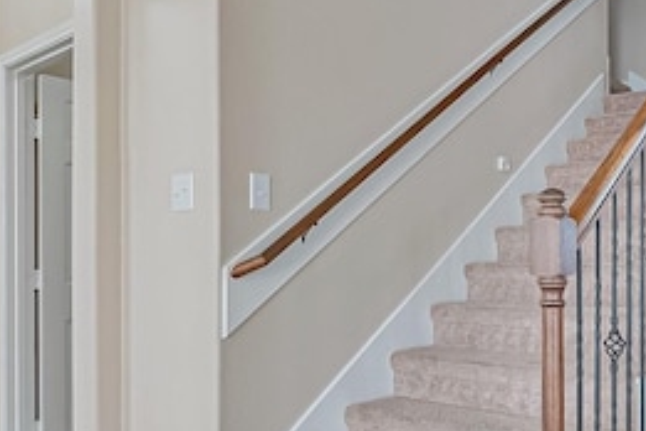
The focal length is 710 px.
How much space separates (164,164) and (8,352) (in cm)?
166

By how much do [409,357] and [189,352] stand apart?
0.90 metres

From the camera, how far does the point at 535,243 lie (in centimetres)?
153

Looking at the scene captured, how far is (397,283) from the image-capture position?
2.92m

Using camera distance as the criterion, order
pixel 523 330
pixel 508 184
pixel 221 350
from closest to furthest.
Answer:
pixel 221 350 → pixel 523 330 → pixel 508 184

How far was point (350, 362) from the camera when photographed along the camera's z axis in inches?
107

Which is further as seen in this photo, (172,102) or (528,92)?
(528,92)

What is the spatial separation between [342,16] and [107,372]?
5.19 feet

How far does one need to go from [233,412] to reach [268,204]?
69 cm

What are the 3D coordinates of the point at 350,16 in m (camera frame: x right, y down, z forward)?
(0.12, -0.76, 2.79)

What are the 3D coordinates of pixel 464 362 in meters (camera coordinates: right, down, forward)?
(0.54, 0.56, 2.64)

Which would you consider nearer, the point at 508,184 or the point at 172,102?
the point at 172,102

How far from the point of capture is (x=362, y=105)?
282cm

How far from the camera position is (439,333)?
9.94 feet

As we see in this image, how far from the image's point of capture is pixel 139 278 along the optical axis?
105 inches

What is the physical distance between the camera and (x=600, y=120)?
4.08 m

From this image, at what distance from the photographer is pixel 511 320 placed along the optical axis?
9.08ft

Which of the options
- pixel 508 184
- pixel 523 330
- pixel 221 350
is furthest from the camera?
pixel 508 184

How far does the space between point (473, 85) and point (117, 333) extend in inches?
73.2

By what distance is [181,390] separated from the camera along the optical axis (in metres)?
2.44

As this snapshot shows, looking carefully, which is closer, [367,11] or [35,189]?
[367,11]

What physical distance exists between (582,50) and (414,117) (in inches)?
67.6

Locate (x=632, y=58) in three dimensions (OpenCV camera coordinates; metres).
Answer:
(2.37, -1.20, 5.22)
